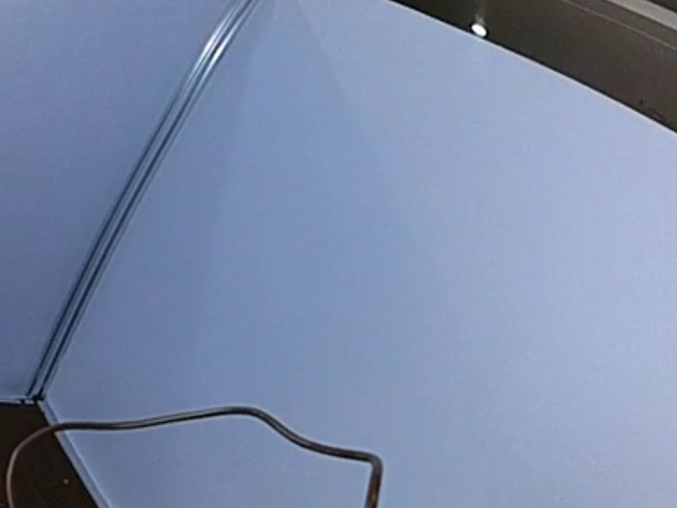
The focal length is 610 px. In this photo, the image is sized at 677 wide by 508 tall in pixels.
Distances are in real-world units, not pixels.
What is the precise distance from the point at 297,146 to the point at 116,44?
337mm

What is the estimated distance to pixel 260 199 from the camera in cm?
89.5

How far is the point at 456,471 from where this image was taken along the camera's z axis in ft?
2.175

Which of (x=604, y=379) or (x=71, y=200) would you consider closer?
(x=604, y=379)

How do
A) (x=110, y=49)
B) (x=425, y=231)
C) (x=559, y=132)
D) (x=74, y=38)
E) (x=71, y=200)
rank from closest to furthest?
(x=559, y=132) → (x=425, y=231) → (x=74, y=38) → (x=110, y=49) → (x=71, y=200)

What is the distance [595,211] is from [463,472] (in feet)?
1.081

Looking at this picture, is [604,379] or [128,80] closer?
[604,379]

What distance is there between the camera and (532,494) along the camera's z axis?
61.2 centimetres

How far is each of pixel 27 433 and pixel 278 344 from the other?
53.6 centimetres

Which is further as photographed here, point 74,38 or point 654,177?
point 74,38

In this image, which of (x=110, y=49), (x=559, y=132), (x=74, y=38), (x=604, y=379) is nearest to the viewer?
(x=604, y=379)

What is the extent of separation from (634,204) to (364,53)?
43.7 cm

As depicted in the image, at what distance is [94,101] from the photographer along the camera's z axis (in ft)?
2.970

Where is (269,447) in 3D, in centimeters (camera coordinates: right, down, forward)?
(-9.5, 26.4, 80.4)

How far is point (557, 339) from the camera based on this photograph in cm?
63.3

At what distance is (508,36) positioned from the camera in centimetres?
259.5

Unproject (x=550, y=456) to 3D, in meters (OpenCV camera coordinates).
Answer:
(0.228, 0.220, 0.611)

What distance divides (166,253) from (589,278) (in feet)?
2.168

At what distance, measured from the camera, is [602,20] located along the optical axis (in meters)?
2.330

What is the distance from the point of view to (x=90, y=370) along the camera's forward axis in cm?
103.8

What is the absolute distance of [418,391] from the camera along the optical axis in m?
0.707

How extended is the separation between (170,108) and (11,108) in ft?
0.941

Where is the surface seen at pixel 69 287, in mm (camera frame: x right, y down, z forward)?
(-501, 62, 1063)
